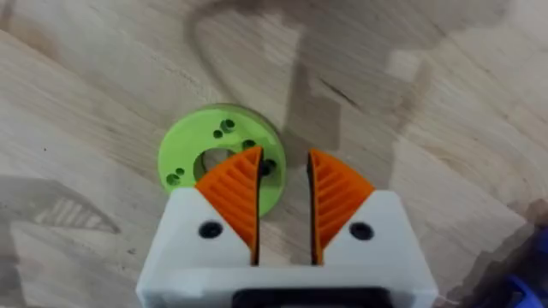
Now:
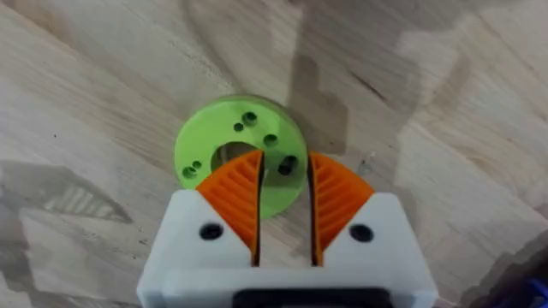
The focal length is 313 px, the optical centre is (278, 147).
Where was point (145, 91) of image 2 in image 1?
[131, 103]
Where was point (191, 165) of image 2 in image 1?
[174, 172]
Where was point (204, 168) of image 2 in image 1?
[187, 174]
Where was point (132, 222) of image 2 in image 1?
[120, 231]
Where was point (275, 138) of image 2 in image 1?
[253, 143]
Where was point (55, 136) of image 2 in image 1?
[45, 150]
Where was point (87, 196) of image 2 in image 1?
[76, 207]
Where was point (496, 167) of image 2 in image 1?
[466, 166]
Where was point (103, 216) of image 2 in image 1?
[91, 227]
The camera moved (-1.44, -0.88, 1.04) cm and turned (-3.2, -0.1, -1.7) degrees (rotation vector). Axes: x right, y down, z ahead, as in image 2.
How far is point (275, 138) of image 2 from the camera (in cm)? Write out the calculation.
Match in image 1: (253, 143)
Lens distortion: small
Without the rotation = (253, 143) rotated by (3.2, 0.1, 1.7) degrees = (254, 125)
Parallax in x = 254 − 275 = -21 px
Pixels from centre = 254 − 278 = -24 px
Depth = (focal length × move right − pixels from centre × move ahead) / parallax = (313 × (-1.44) − (-24) × 1.04) / (-21) = (-450.72 − (-24.96)) / (-21) = -425.76 / (-21) = 20.3 cm
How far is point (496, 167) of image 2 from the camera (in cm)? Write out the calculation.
Match in image 1: (466, 166)
Lens distortion: small
Without the rotation = (466, 166) rotated by (3.2, 0.1, 1.7) degrees = (466, 154)
Parallax in x = 466 − 496 = -30 px
Pixels from centre = 466 − 278 = 188 px
Depth = (focal length × move right − pixels from centre × move ahead) / parallax = (313 × (-1.44) − 188 × 1.04) / (-30) = (-450.72 − 195.52) / (-30) = -646.24 / (-30) = 21.5 cm
